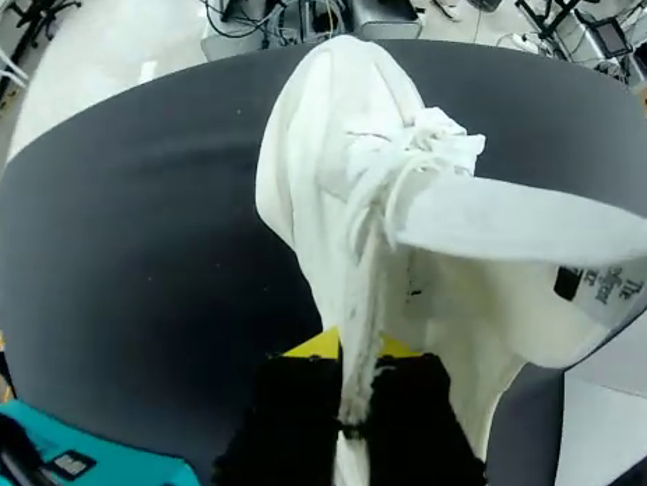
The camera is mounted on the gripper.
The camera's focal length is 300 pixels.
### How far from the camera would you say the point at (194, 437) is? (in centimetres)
22.0 centimetres

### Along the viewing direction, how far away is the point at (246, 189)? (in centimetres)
24.4 centimetres

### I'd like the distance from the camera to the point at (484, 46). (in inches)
10.3 inches

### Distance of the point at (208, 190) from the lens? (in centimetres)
24.5 centimetres

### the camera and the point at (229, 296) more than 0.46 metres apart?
Nope

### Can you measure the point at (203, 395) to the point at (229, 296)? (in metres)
0.099 metres

